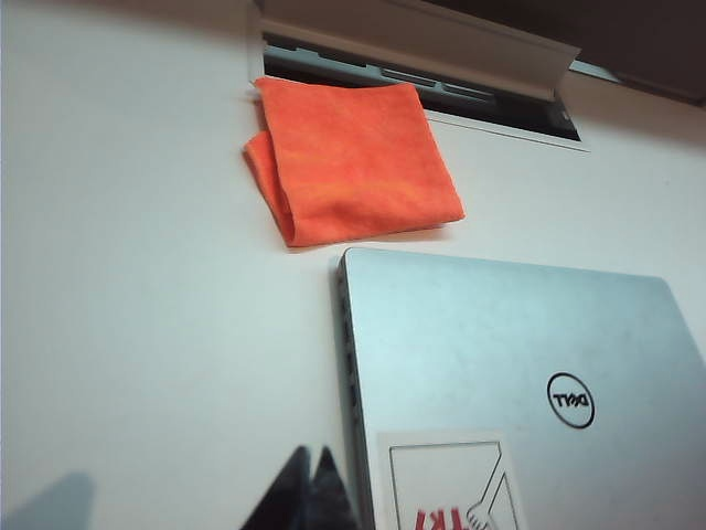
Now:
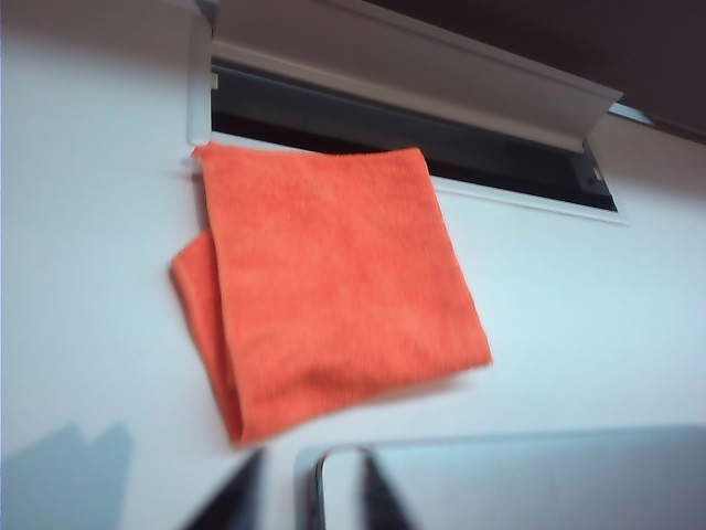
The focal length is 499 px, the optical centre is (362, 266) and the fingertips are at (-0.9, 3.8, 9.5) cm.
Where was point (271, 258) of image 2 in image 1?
[308, 147]
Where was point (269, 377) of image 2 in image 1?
[310, 204]
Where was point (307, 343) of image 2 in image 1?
[333, 192]
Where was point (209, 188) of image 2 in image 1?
[265, 103]
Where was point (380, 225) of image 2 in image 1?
[383, 133]
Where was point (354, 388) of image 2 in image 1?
[365, 221]
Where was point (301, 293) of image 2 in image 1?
[329, 167]
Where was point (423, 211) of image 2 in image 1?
[414, 124]
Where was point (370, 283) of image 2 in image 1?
[376, 166]
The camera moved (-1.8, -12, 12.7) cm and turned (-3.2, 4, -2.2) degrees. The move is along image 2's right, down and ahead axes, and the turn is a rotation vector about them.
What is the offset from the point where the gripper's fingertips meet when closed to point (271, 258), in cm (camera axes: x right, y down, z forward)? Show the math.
In image 1: (308, 147)
Lens distortion: small
Corrected for the turn = (308, 147) rotated by (3.2, -4, 2.2) degrees = (277, 113)
Parallax in y = 113 − 258 = -145 px
Pixels from centre = 113 − 266 = -153 px
Depth = (focal length × move down − pixels from centre × move ahead) ÷ parallax = (499 × (-12) − (-153) × 12.7) ÷ (-145) = (-5988 − (-1943.1)) ÷ (-145) = -4044.9 ÷ (-145) = 27.9 cm
Right of the camera = (x − centre x) × depth ÷ focal length = (271 − 362) × 27.9 ÷ 499 = -5.1 cm
Down from the camera = (y − centre y) × depth ÷ focal length = (258 − 266) × 27.9 ÷ 499 = -0.4 cm
Offset = (right, down, depth) − fingertips = (-5.1, -0.4, 27.9) − (-0.9, 3.8, 9.5) = (-4.2, -4.2, 18.4) cm
Would closing now pinch that exact spot? no
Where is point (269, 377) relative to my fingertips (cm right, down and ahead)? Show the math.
In image 1: (310, 204)
Lens distortion: small
Corrected for the turn = (310, 204) rotated by (3.2, -4, 2.2) degrees = (277, 172)
Parallax in y = 172 − 377 = -205 px
Pixels from centre = 172 − 266 = -94 px
Depth = (focal length × move down − pixels from centre × move ahead) ÷ parallax = (499 × (-12) − (-94) × 12.7) ÷ (-205) = (-5988 − (-1193.8)) ÷ (-205) = -4794.2 ÷ (-205) = 23.4 cm
Right of the camera = (x − centre x) × depth ÷ focal length = (269 − 362) × 23.4 ÷ 499 = -4.4 cm
Down from the camera = (y − centre y) × depth ÷ focal length = (377 − 266) × 23.4 ÷ 499 = 5.2 cm
Offset = (right, down, depth) − fingertips = (-4.4, 5.2, 23.4) − (-0.9, 3.8, 9.5) = (-3.5, 1.4, 13.9) cm
Would closing now pinch that exact spot? no
